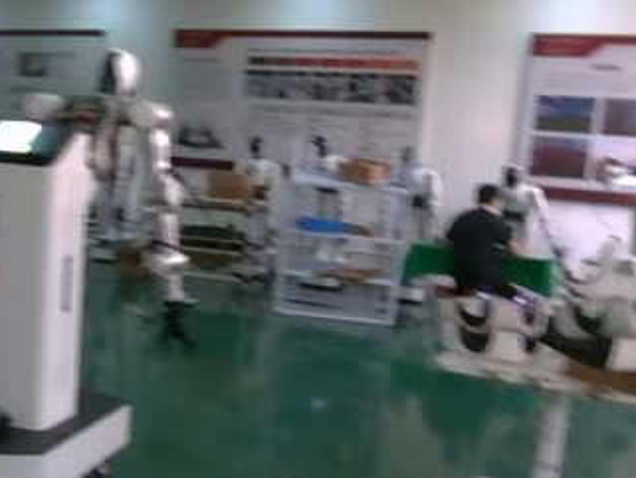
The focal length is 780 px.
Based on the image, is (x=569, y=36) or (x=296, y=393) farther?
(x=569, y=36)

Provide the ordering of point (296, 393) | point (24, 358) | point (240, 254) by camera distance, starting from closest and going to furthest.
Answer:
point (24, 358), point (296, 393), point (240, 254)

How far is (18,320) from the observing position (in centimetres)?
232.6

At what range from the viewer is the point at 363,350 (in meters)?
5.255

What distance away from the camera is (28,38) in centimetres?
713.0

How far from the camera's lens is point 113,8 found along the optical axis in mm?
7357

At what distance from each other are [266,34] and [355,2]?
2.705 feet

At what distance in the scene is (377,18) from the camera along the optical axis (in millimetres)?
6771

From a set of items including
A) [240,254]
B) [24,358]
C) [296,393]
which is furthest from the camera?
[240,254]

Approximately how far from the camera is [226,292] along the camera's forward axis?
272.80 inches

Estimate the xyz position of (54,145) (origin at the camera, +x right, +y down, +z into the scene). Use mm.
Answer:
(-802, -280, 2377)

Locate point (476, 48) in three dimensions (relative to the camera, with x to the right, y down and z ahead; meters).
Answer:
(1.282, -1.530, 6.527)

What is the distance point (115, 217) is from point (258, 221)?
1.520m

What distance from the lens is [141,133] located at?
9.379 ft

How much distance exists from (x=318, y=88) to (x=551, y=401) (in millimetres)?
5349

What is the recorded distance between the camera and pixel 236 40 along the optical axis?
279.45 inches

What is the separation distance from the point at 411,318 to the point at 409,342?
29.53 inches

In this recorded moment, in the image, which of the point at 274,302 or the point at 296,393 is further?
the point at 274,302

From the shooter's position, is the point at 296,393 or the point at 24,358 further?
the point at 296,393

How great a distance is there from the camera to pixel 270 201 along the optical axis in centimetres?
673.4

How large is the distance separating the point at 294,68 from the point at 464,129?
1.586 meters

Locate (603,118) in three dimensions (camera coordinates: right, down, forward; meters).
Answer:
(2.202, -0.923, 6.173)

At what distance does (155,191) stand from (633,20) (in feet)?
15.336
